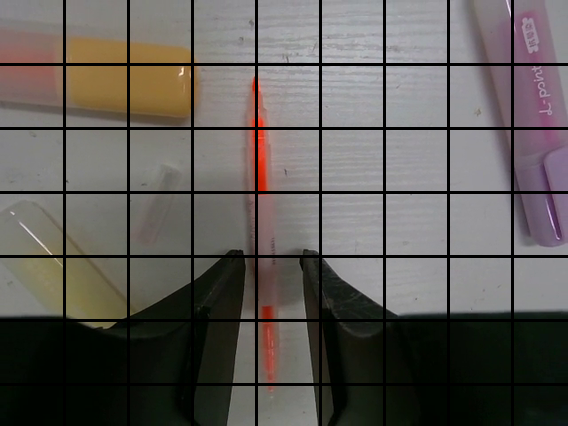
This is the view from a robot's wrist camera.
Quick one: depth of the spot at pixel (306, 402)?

about 170 millimetres

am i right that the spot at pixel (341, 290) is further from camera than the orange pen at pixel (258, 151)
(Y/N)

N

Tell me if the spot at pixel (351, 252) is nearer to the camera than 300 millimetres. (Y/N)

Y

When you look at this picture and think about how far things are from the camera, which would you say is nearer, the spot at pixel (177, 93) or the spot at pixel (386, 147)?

the spot at pixel (177, 93)

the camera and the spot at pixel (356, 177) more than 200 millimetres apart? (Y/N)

N

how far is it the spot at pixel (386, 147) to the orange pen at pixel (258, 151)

about 54 millimetres

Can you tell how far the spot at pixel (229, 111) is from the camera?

about 137 millimetres

